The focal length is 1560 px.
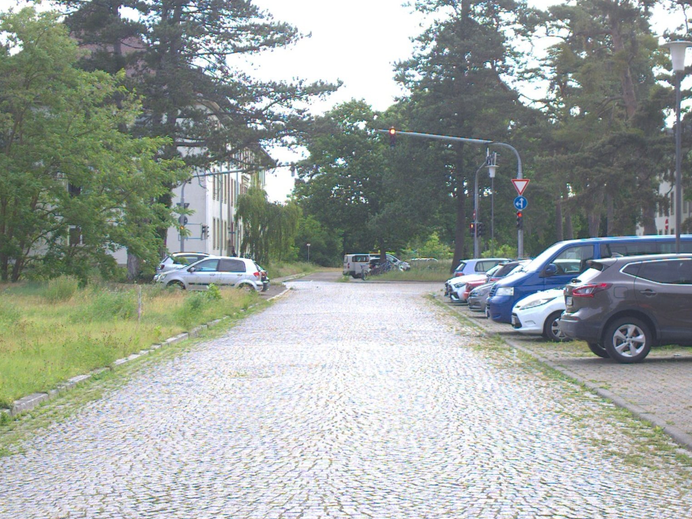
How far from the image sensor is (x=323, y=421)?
47.6ft

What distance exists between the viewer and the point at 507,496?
32.8 ft

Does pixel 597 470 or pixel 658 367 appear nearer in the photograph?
pixel 597 470

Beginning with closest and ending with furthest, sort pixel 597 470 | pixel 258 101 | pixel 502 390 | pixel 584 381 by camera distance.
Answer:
1. pixel 597 470
2. pixel 502 390
3. pixel 584 381
4. pixel 258 101

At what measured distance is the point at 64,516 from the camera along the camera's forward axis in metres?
9.68

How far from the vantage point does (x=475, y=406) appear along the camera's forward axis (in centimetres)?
1620

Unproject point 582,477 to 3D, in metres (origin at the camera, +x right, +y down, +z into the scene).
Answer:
(1.65, 1.51, 10.90)

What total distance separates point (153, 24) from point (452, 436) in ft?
194

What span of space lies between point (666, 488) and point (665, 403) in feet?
21.3

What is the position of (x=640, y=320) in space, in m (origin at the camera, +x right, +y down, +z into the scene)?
(4.32, 0.89, 23.01)

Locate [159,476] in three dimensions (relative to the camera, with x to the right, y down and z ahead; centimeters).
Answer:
(-133, 155, 1117)

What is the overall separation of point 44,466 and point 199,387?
651cm

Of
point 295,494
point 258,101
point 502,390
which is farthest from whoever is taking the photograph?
point 258,101

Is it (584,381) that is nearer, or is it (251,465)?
(251,465)

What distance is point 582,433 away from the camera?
14037 mm

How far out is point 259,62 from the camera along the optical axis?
255ft

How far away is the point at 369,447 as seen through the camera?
40.8ft

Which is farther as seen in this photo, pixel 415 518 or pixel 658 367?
pixel 658 367

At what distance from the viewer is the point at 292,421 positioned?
14539mm

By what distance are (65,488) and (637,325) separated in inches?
528

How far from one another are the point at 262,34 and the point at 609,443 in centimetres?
6291

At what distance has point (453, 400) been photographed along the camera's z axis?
16783 mm

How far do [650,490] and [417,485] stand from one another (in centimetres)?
157
